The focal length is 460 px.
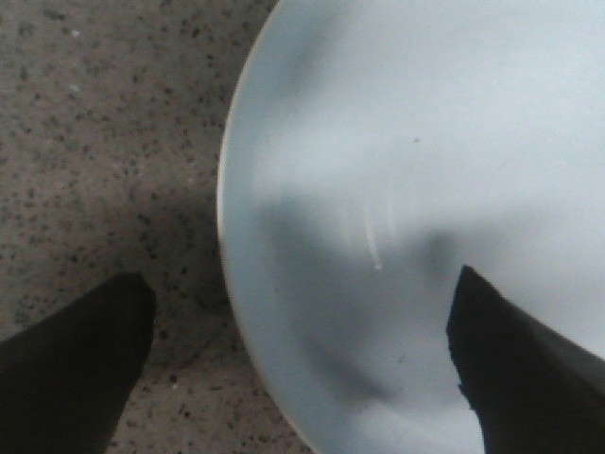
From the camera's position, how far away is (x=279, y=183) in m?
0.134

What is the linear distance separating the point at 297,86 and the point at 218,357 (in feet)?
0.275

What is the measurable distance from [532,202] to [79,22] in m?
0.146

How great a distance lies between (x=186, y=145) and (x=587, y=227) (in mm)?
123

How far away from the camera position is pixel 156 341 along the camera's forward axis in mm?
140

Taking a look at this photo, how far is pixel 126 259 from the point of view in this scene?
140 mm

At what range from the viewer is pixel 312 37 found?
0.428 ft

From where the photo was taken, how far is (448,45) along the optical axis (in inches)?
5.51

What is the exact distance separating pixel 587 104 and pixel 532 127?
1.8cm

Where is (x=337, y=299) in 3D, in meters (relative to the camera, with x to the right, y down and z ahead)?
(0.010, 0.028, 0.140)

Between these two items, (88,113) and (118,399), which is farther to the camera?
(88,113)

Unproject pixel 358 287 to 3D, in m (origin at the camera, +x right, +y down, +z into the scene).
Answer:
(0.017, 0.025, 0.141)

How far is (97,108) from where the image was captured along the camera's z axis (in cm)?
13.9

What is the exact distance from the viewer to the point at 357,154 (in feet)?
0.458

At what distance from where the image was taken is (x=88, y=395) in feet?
0.272

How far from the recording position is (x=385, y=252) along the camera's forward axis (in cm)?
14.0

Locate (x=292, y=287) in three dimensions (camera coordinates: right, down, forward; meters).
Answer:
(-0.003, 0.024, 0.135)

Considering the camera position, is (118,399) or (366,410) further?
(366,410)

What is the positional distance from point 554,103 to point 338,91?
0.065 meters

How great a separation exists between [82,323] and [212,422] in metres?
0.076

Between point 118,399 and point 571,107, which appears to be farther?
point 571,107
